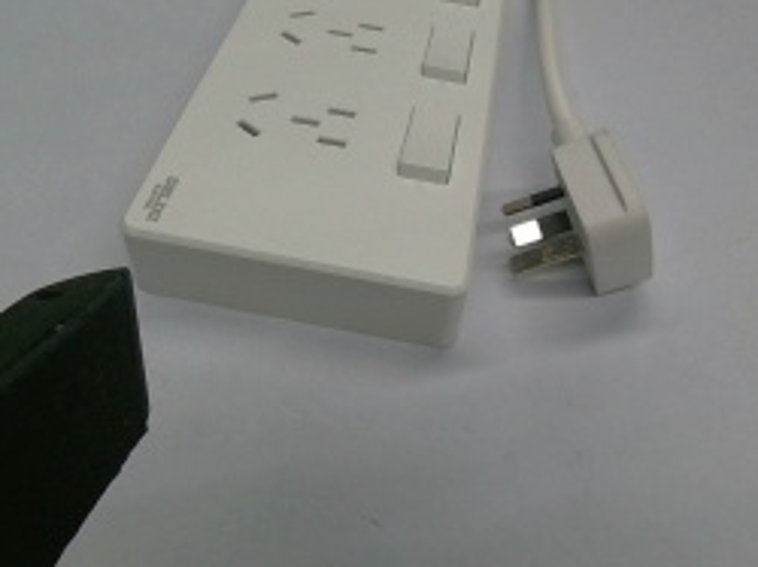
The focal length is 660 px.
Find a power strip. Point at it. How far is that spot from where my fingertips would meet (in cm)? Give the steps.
Where the fingertips would meet: at (477, 297), depth: about 11.2 cm
Power strip: at (298, 219), depth: about 16.4 cm
Forward = object depth - fingertip depth = 16.4 - 11.2 = 5.2 cm
Right of the fingertips: about -4.0 cm
Down from the fingertips: about -1.8 cm
Total distance = sqrt(forward^2 + right^2 + down^2) = sqrt(5.2^2 + (-4.0)^2 + (-1.8)^2) = 6.8 cm
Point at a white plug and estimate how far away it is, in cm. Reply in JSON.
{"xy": [595, 231], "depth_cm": 16.4}
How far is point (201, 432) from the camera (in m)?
0.155
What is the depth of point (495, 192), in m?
0.212
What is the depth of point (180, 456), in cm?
15.1
